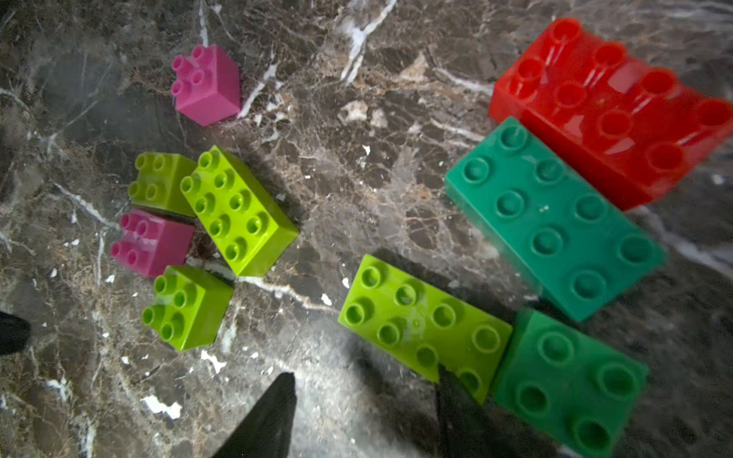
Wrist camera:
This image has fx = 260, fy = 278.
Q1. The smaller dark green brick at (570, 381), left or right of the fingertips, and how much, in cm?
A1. Looks like 6.4 centimetres to the right.

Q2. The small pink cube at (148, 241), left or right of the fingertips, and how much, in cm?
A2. Looks like 12.5 centimetres to the left.

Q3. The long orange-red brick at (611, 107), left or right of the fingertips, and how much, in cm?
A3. Looks like 8.2 centimetres to the right.

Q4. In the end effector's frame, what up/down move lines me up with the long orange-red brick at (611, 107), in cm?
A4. In gripper coordinates, the vertical correction needed to align with the long orange-red brick at (611, 107) is 8.5 centimetres up.

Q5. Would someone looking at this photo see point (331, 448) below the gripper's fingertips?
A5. Yes.

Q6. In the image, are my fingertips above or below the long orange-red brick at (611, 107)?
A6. In the image, the fingertips are below the long orange-red brick at (611, 107).

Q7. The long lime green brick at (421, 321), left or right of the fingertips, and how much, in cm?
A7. Looks like 2.2 centimetres to the right.

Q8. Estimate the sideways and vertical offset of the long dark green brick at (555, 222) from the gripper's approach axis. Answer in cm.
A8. It's 6.5 centimetres to the right and 5.2 centimetres up.

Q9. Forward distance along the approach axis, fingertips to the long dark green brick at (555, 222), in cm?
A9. About 1.9 centimetres, forward only.

